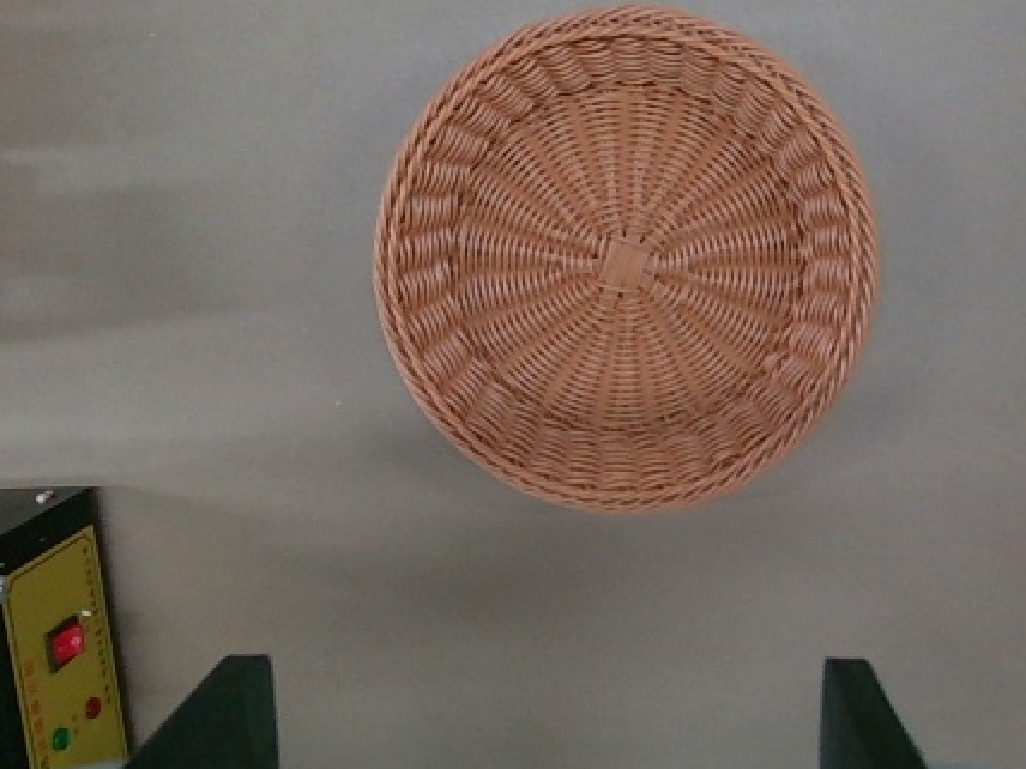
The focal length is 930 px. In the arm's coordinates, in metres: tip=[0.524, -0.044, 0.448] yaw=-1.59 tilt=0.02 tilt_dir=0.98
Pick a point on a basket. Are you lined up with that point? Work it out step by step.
Basket: at (626, 257)
Going straight down, the gripper lands at: (613, 350)
Gap right in the picture ≈ 0.009 m
Gap up in the picture ≈ 0.059 m
Picture right, in the arm's axes = (cos(yaw), sin(yaw)) = (cos(-1.59), sin(-1.59)) = (-0.019, -1.000)
Picture up, in the arm's axes = (-sin(yaw), cos(yaw)) = (1.000, -0.019)
Move = gap right × picture right + gap up × picture up = 0.009 × (-0.019, -1.000) + 0.059 × (1.000, -0.019) = (0.059, -0.010) m
Target = tip + move = (0.524, -0.044) + (0.059, -0.010) = (0.583, -0.054) m
Distance to move = √(0.059² + (-0.010)²) = 0.060 m
Lined up (within 0.02 m)? 0.060 ≥ 0.02, so no
